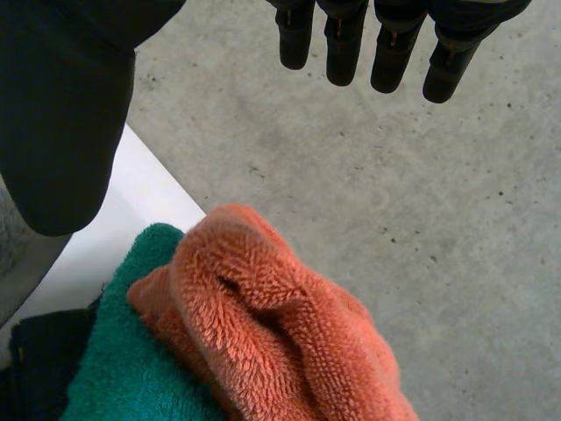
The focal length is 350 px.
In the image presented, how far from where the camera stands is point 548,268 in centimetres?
56.0

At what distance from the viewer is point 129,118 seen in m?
0.537

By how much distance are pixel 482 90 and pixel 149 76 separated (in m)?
0.499

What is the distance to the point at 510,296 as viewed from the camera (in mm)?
573

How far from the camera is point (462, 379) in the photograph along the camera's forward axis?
0.611 m

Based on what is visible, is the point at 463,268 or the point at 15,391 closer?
the point at 15,391

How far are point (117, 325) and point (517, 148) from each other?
1.937 feet

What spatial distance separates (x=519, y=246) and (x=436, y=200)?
16.0cm

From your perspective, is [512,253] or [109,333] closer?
[109,333]

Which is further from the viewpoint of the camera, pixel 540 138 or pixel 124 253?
pixel 540 138

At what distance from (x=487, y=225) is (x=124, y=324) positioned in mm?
569

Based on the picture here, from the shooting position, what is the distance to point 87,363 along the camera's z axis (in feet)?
0.443

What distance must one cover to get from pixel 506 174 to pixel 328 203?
27.8cm

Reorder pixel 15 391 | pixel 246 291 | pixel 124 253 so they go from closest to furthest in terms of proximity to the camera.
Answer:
pixel 246 291
pixel 15 391
pixel 124 253

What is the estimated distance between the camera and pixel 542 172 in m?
0.528

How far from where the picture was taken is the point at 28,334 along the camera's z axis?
145 millimetres

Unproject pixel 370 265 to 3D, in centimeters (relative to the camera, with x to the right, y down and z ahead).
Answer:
(15.4, 9.6, 57.2)

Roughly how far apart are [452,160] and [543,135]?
13.7 centimetres

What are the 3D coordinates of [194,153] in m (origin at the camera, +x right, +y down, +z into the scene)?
(-0.131, -0.086, 0.545)

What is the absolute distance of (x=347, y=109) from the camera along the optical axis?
1.706 feet

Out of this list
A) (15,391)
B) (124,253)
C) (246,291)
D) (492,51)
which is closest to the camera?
(246,291)

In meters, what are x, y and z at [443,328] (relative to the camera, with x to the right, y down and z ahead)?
(0.287, 0.208, 0.591)

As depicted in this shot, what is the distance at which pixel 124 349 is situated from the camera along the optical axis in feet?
0.452
